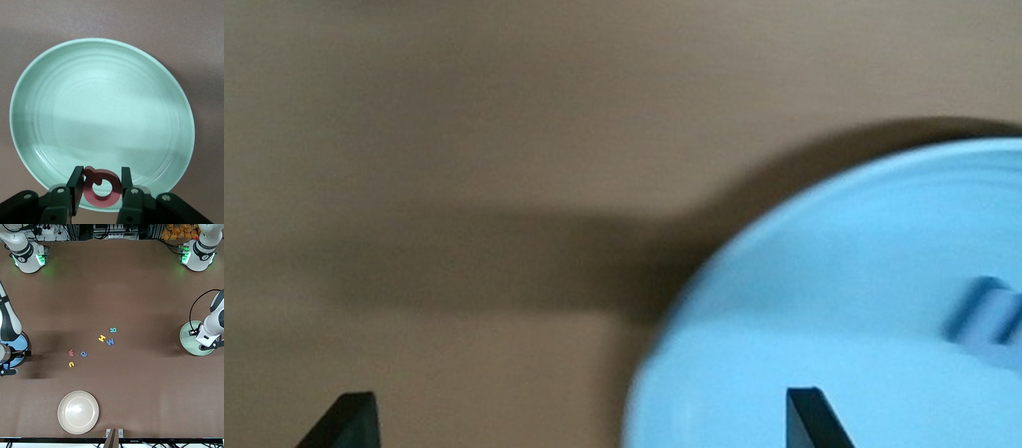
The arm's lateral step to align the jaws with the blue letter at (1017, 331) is 128 mm right.
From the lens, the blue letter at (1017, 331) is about 206 mm away.
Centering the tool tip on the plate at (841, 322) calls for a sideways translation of 76 mm right.
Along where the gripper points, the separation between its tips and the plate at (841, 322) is 47 mm.
